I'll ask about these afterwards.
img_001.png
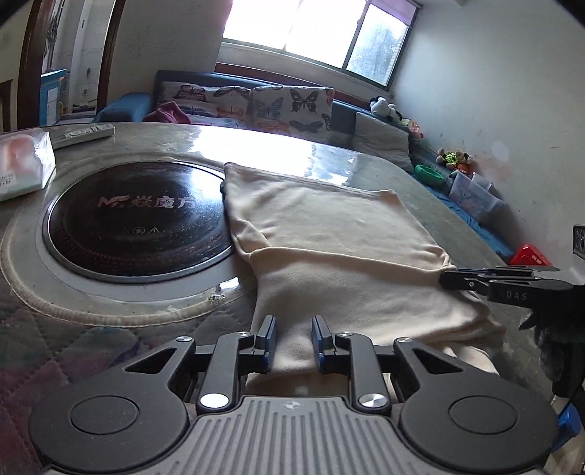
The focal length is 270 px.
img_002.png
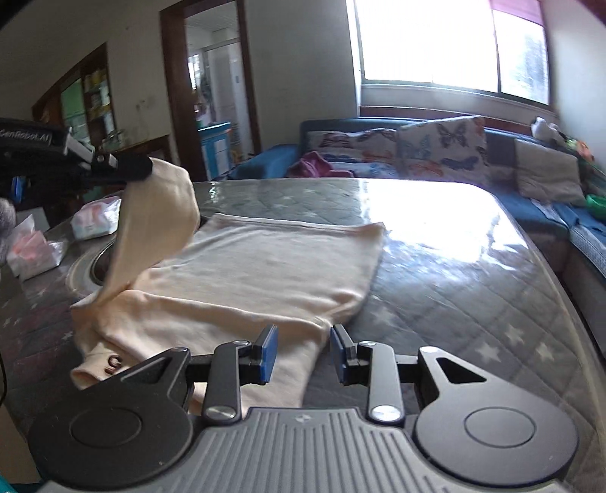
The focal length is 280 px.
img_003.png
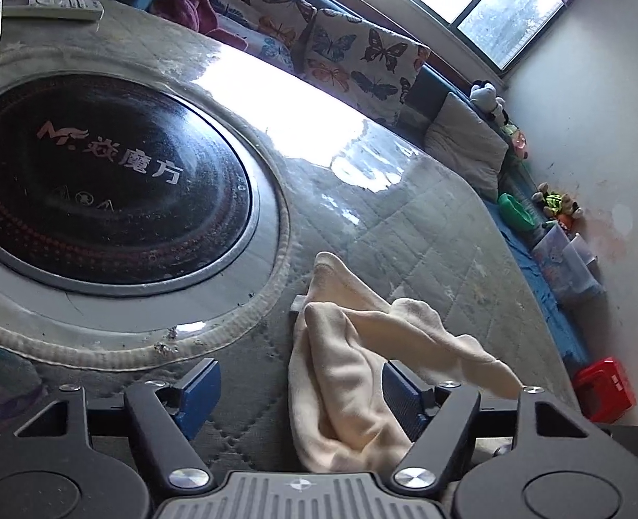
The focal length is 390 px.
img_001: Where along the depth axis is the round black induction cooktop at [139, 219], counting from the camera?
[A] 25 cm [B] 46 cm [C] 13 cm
A
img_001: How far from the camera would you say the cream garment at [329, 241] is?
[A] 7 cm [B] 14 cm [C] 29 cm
C
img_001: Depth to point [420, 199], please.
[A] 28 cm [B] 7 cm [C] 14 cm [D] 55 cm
D
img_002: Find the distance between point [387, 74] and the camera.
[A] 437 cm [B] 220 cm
B
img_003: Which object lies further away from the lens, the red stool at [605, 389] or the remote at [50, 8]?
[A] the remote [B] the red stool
B
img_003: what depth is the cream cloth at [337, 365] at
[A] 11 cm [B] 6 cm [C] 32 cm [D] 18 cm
D
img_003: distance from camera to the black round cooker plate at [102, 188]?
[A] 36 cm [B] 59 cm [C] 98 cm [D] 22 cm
D
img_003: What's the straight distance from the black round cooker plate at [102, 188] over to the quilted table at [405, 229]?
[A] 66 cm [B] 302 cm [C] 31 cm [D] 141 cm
C
